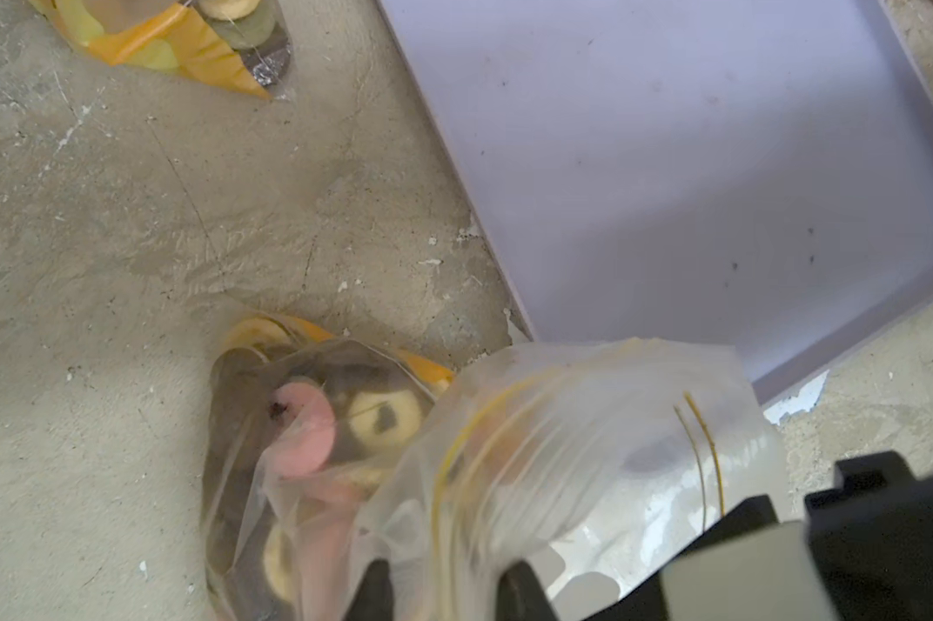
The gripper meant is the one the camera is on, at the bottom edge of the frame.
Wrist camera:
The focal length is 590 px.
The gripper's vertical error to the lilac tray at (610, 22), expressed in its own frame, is 5.6 centimeters up.
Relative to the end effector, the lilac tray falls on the right.
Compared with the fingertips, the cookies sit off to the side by 4.8 centimeters left.
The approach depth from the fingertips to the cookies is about 9.6 centimeters.
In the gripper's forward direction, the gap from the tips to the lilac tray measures 26.6 centimeters.
